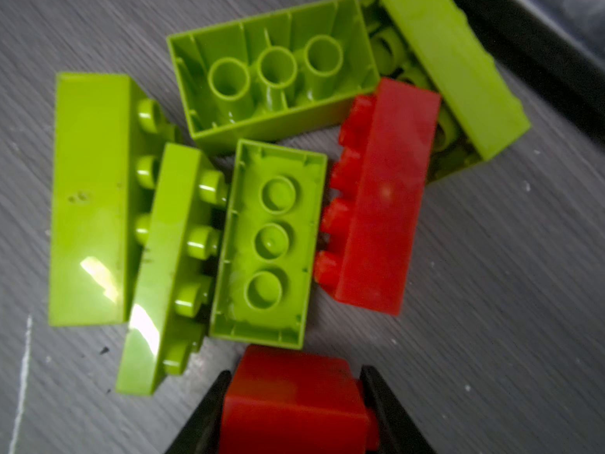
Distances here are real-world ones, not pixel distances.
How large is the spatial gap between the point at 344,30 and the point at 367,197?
0.193ft

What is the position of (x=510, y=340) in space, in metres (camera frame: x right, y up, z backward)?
(0.087, -0.045, -0.110)

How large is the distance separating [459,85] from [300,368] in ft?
0.321

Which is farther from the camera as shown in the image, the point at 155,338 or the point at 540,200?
the point at 540,200

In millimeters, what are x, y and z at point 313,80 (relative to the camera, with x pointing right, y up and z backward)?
(3, 46, -89)

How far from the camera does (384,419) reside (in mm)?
69

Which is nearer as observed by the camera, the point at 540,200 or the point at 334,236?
the point at 334,236

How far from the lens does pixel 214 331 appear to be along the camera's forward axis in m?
0.086

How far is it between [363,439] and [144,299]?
67mm

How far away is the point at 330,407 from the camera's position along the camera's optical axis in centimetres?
7.0

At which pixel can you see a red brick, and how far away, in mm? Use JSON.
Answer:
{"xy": [292, 412], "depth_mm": 68}

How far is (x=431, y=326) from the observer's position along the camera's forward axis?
0.108m

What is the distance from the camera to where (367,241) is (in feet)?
0.249

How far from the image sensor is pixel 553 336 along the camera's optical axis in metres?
0.112

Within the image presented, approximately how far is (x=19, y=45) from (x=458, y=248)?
190 mm

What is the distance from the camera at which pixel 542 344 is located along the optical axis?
0.366ft

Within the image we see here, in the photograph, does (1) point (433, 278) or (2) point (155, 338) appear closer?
(2) point (155, 338)

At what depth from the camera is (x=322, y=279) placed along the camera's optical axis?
0.265 feet
